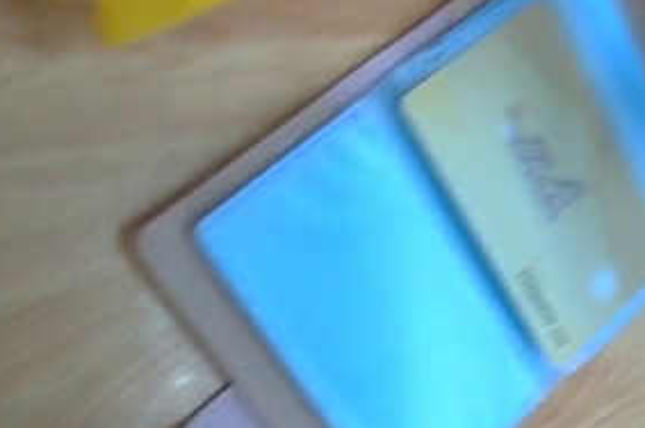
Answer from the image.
Of the two sideways gaps around the VIP credit card at pixel (507, 114), is the gap to the left border the smaller one?
No.

The VIP credit card at pixel (507, 114) sits toward which compass direction, west or east, if this photo was taken with the camera level and looking north?
East.

